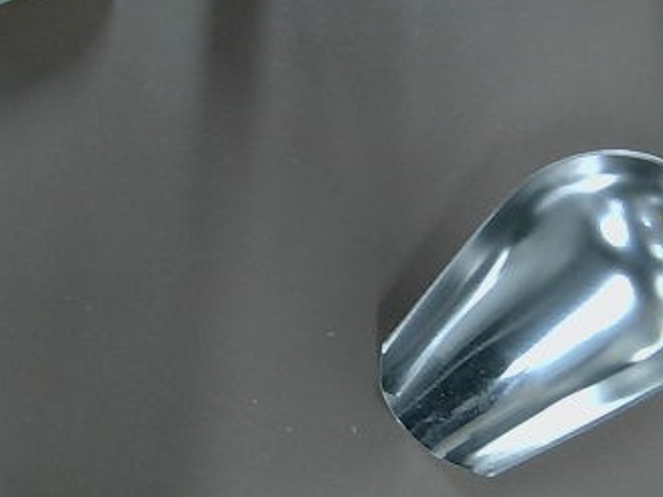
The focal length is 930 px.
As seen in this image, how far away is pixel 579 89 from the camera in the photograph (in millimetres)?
421

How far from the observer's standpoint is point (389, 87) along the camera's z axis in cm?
41.6

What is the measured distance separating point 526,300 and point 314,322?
88mm

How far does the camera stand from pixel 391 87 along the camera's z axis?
41.6 centimetres

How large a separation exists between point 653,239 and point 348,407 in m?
0.140

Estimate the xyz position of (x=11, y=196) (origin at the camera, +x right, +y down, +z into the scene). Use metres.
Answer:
(-0.140, -0.023, 0.400)

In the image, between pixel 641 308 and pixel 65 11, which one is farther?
pixel 65 11

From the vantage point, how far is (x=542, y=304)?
385 mm

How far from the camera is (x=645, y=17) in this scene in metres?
0.427

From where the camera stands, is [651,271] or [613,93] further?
[613,93]

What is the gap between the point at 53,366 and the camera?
39.2 centimetres

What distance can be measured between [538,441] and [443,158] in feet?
0.415

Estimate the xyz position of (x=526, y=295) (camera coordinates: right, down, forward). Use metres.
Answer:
(0.079, 0.020, 0.385)

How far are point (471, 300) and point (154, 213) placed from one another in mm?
140

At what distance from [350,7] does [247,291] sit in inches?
5.26

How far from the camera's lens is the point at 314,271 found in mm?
404

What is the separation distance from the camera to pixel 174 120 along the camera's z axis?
0.409 meters

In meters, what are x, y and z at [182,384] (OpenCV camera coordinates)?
(-0.064, 0.058, 0.394)

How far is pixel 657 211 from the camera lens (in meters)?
0.381

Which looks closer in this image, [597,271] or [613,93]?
[597,271]

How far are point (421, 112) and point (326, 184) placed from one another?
5.2 centimetres
